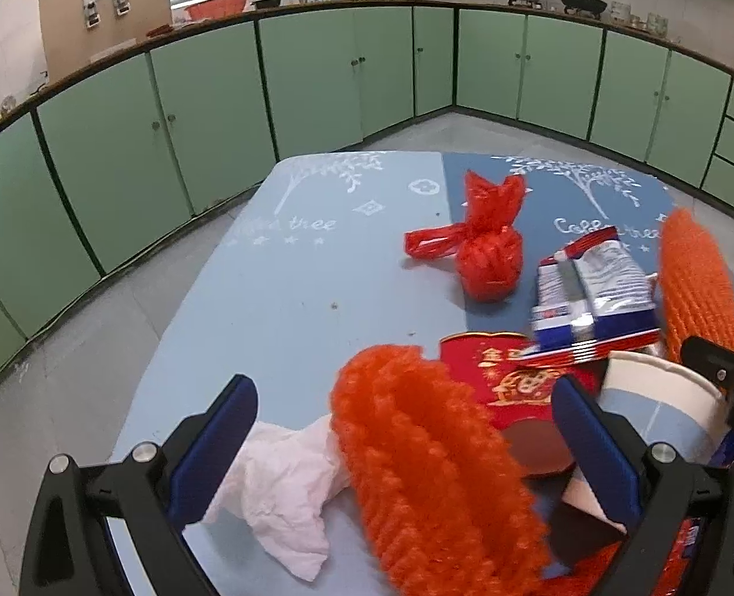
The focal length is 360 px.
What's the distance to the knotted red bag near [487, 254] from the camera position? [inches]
Approximately 8.7 in.
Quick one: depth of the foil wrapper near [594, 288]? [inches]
Approximately 6.9 in.
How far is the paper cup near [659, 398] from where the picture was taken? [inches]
Approximately 4.3 in.
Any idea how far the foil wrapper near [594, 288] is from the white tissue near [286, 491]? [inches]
Approximately 7.6 in.
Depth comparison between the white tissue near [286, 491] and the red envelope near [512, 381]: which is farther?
The red envelope.
